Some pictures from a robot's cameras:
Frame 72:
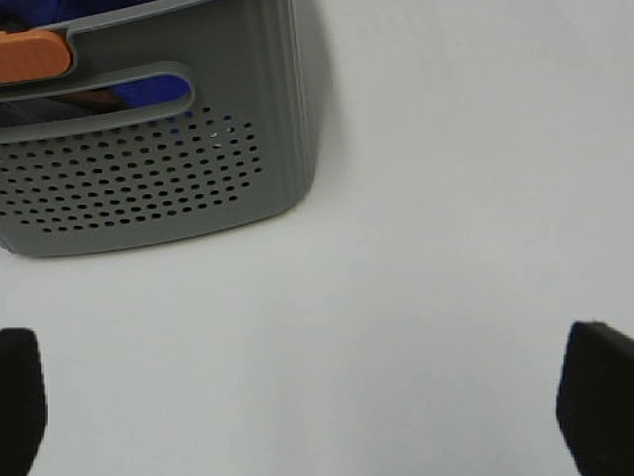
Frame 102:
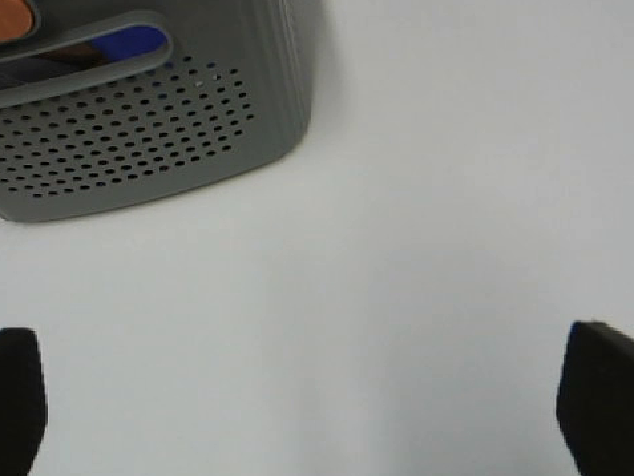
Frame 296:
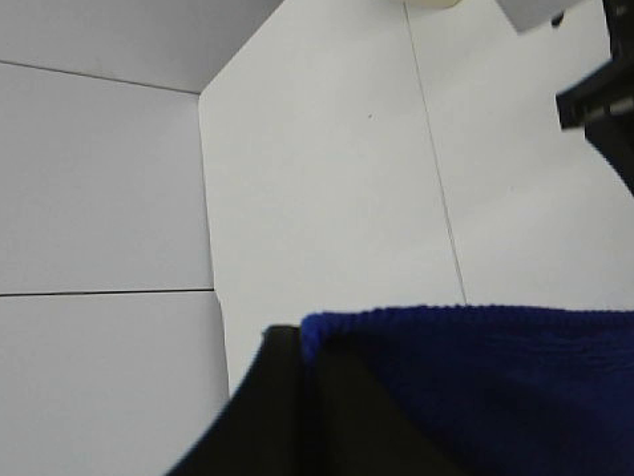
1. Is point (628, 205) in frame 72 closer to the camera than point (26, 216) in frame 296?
Yes.
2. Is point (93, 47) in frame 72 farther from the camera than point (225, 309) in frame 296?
No.
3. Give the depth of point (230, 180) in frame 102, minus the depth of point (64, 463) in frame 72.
6.6 cm.
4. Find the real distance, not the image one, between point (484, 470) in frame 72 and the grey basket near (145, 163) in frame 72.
~25.2 cm.
